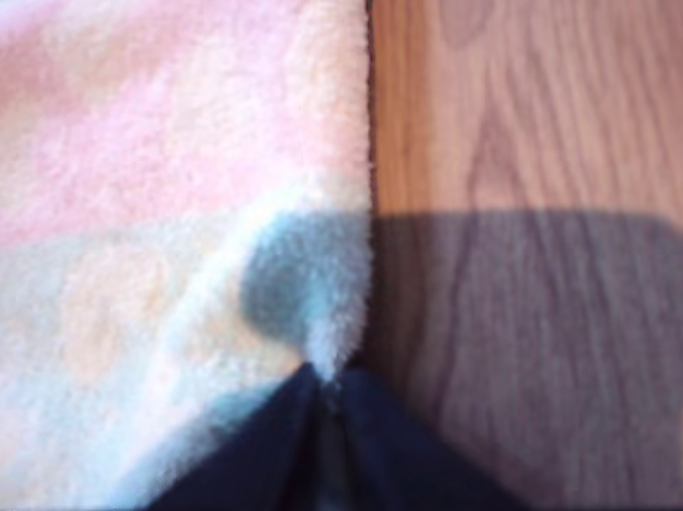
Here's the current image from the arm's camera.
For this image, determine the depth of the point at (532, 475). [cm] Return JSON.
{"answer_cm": 12.0}
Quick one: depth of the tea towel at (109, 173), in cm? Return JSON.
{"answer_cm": 16.8}
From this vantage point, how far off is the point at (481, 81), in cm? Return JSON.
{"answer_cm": 13.6}
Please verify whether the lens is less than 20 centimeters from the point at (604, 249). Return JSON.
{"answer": true}
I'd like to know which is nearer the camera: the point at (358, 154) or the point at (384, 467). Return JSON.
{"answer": "point at (384, 467)"}
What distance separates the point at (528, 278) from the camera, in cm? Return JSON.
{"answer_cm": 12.6}
